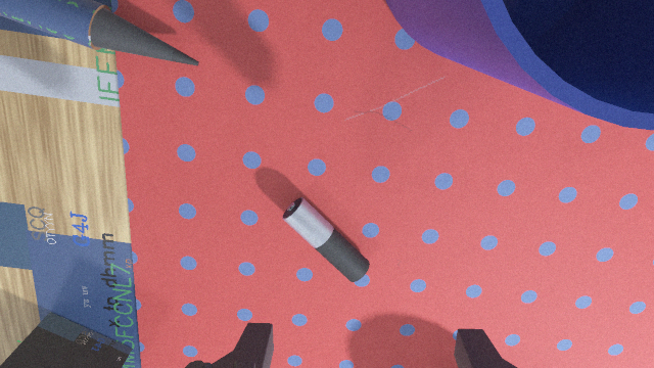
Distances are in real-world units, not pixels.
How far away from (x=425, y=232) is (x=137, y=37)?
0.523 ft

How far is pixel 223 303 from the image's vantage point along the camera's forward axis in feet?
0.755

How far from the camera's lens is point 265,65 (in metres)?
0.179

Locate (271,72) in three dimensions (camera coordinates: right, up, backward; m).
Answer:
(-0.025, 0.049, -0.180)

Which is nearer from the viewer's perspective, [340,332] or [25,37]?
[25,37]

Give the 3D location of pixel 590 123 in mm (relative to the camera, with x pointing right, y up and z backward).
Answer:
(122, 28, -189)

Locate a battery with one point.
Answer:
(326, 239)

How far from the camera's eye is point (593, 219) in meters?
0.208

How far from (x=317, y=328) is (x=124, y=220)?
0.398 feet

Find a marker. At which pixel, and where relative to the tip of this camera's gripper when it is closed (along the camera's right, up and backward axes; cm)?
[90, 27], offset (-10.5, 11.9, -0.4)

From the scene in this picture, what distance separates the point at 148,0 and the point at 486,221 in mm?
187

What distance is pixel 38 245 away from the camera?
0.217 meters

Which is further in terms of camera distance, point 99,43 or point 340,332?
point 340,332

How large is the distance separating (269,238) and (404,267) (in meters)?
0.074

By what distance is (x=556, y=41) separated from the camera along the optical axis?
6.09 inches

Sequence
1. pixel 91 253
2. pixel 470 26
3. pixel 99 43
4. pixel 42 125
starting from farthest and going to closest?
pixel 91 253, pixel 42 125, pixel 99 43, pixel 470 26

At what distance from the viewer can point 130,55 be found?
17.8 centimetres

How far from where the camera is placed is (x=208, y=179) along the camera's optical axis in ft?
0.658

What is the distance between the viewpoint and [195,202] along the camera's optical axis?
0.206 metres
